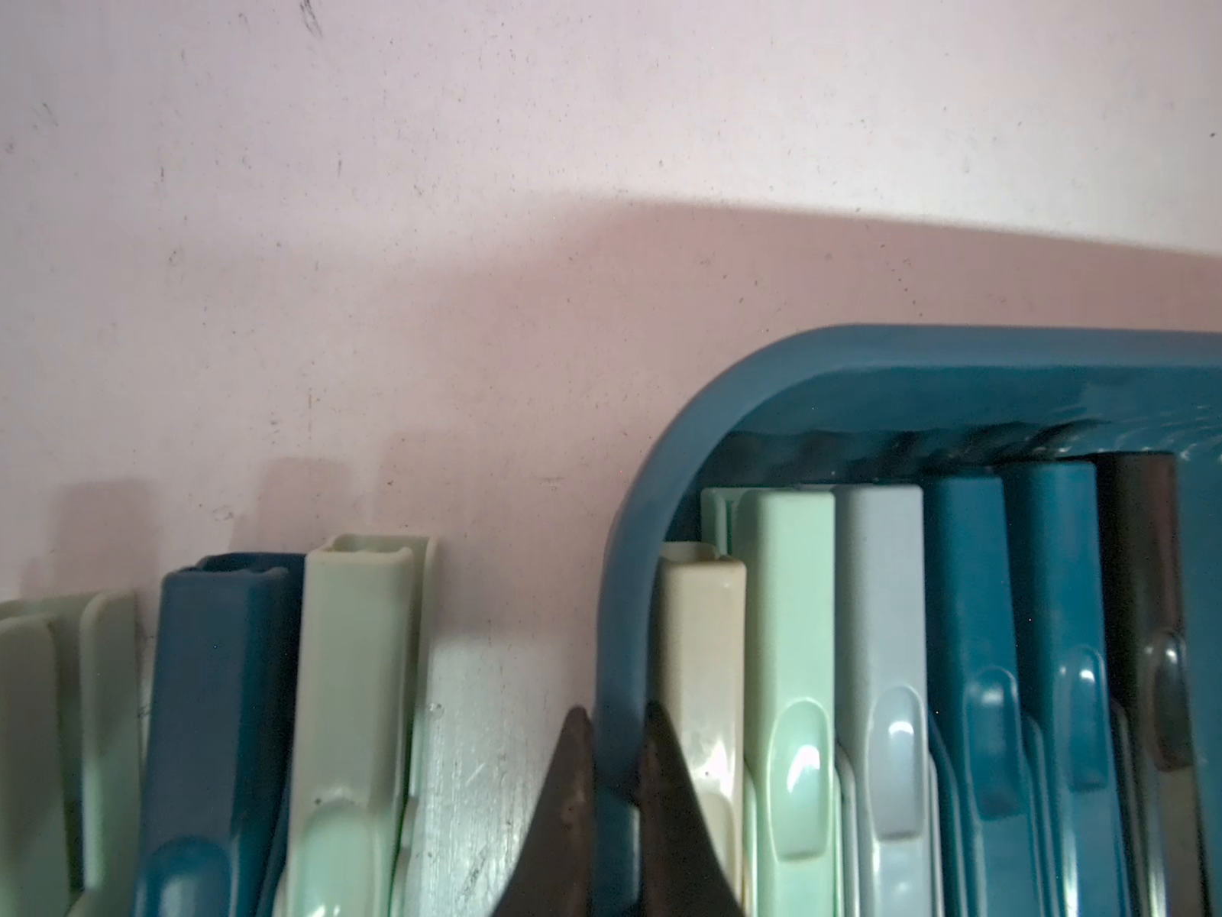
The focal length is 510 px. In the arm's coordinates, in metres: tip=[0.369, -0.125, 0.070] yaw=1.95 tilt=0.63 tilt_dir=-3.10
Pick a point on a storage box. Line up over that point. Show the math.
Storage box: pixel (680, 458)
Where the gripper would land: (599, 741)
Offset right in the image ≈ 0.010 m
Offset up in the image ≈ 0.048 m
Image right, in the arm's axes = (cos(yaw), sin(yaw)) = (cos(1.95), sin(1.95)) = (-0.370, 0.929)
Image up, in the arm's axes = (-sin(yaw), cos(yaw)) = (-0.929, -0.370)
Move = offset right · image right + offset up · image up = 0.010 · (-0.370, 0.929) + 0.048 · (-0.929, -0.370) = (-0.048, -0.008) m
Target = tip + move = (0.369, -0.125) + (-0.048, -0.008) = (0.321, -0.133) m
Length of the move = √((-0.048)² + (-0.008)²) = 0.049 m
Lined up to begin with (within 0.02 m)? 0.049 ≥ 0.02, so no
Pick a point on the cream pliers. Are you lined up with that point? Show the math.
Cream pliers: pixel (702, 675)
Where the gripper would land: (599, 741)
Offset right in the image ≈ 0.026 m
Offset up in the image ≈ 0.006 m
Image right, in the arm's axes = (cos(yaw), sin(yaw)) = (cos(1.95), sin(1.95)) = (-0.370, 0.929)
Image up, in the arm's axes = (-sin(yaw), cos(yaw)) = (-0.929, -0.370)
Move = offset right · image right + offset up · image up = 0.026 · (-0.370, 0.929) + 0.006 · (-0.929, -0.370) = (-0.015, 0.022) m
Target = tip + move = (0.369, -0.125) + (-0.015, 0.022) = (0.354, -0.103) m
Length of the move = √((-0.015)² + 0.022²) = 0.027 m
Lined up (within 0.02 m)? 0.027 ≥ 0.02, so no
